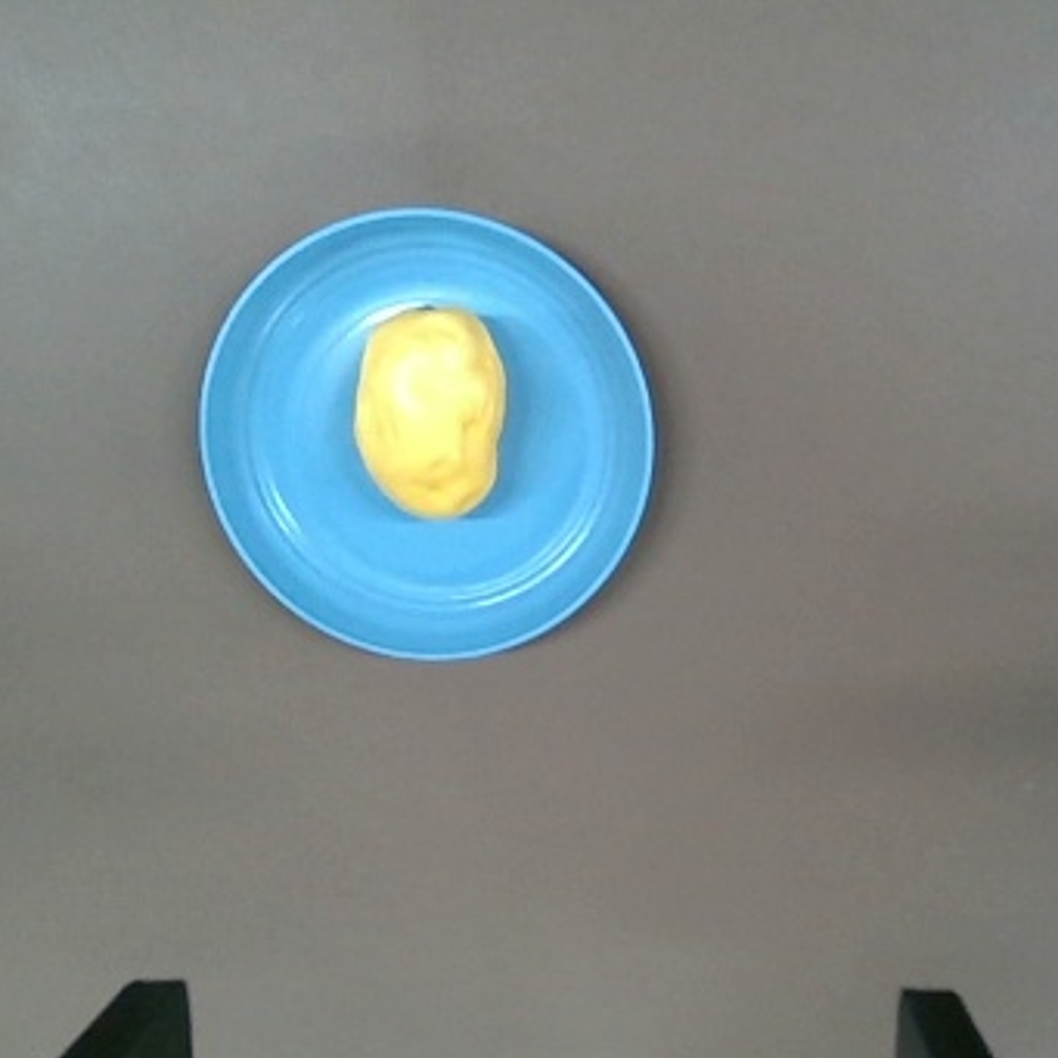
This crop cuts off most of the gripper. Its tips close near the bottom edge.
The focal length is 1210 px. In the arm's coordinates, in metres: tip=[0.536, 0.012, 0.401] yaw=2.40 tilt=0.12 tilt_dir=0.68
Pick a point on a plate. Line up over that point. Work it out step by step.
Plate: pixel (566, 479)
Spot straight below the gripper: (616, 510)
Offset right in the picture ≈ -0.023 m
Offset up in the picture ≈ 0.013 m
Picture right, in the arm's axes = (cos(yaw), sin(yaw)) = (cos(2.40), sin(2.40)) = (-0.737, 0.675)
Picture up, in the arm's axes = (-sin(yaw), cos(yaw)) = (-0.675, -0.737)
Move = offset right · picture right + offset up · picture up = -0.023 · (-0.737, 0.675) + 0.013 · (-0.675, -0.737) = (0.008, -0.025) m
Target = tip + move = (0.536, 0.012) + (0.008, -0.025) = (0.544, -0.013) m
Length of the move = √(0.008² + (-0.025)²) = 0.026 m
Lined up already (within 0.02 m)? 0.026 ≥ 0.02, so no
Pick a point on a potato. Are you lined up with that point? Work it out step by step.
Potato: pixel (435, 414)
Spot straight below the gripper: (616, 510)
Offset right in the picture ≈ -0.073 m
Offset up in the picture ≈ 0.047 m
Picture right, in the arm's axes = (cos(yaw), sin(yaw)) = (cos(2.40), sin(2.40)) = (-0.737, 0.675)
Picture up, in the arm's axes = (-sin(yaw), cos(yaw)) = (-0.675, -0.737)
Move = offset right · picture right + offset up · picture up = -0.073 · (-0.737, 0.675) + 0.047 · (-0.675, -0.737) = (0.022, -0.084) m
Target = tip + move = (0.536, 0.012) + (0.022, -0.084) = (0.558, -0.072) m
Length of the move = √(0.022² + (-0.084)²) = 0.087 m
Lined up (within 0.02 m)? 0.087 ≥ 0.02, so no
